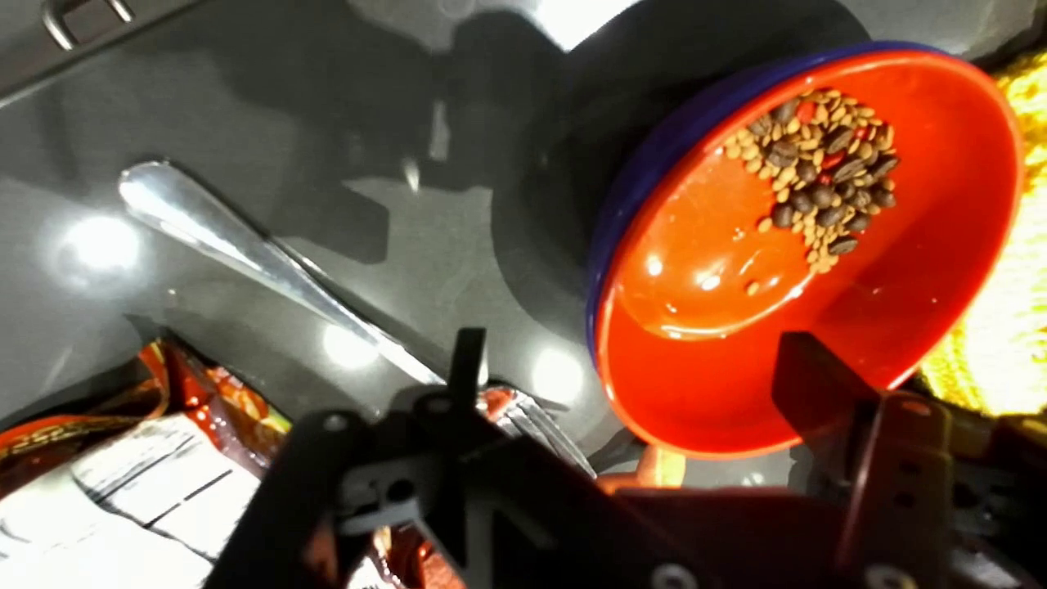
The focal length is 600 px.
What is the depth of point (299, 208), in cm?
18.6
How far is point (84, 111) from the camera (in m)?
0.157
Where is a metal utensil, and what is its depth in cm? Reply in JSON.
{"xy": [168, 201], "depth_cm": 17.3}
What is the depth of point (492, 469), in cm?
9.2
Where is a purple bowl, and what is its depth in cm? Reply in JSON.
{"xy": [725, 96], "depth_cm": 15.7}
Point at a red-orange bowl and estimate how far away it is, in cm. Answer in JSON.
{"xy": [685, 383], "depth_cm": 22.6}
